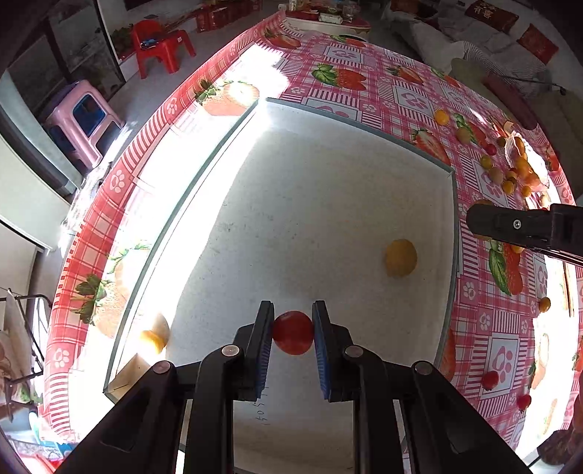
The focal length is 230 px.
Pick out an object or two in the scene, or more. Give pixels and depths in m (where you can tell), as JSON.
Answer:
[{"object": "yellow fruit", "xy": [401, 258], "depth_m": 0.149}, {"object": "white tray", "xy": [356, 128], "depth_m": 0.190}, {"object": "red chair", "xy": [158, 45]}, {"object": "pink stool", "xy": [84, 122]}, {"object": "orange fruit", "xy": [154, 338], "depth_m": 0.127}, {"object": "small red tomato", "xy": [293, 335], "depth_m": 0.104}]

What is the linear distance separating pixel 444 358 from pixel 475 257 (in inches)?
4.33

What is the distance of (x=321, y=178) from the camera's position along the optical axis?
196mm

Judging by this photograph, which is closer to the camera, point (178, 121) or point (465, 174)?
point (178, 121)

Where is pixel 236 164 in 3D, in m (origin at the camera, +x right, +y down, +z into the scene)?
(-0.051, -0.067, 0.198)

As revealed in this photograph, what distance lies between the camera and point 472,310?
0.523 ft

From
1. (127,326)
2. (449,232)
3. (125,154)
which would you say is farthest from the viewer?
(449,232)

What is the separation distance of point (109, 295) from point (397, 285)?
0.231m

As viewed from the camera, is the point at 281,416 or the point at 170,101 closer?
the point at 281,416

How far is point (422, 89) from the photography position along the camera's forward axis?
304 millimetres

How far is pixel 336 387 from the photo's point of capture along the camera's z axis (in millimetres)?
64

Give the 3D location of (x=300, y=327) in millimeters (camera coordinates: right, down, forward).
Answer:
(4, 44, 105)

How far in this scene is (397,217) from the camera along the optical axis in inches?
7.33

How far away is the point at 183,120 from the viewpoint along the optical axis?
19.5 cm

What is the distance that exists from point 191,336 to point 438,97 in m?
0.511

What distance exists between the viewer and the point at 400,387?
0.197ft

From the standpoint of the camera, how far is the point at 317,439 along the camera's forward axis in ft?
0.376

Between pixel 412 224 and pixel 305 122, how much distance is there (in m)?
0.140
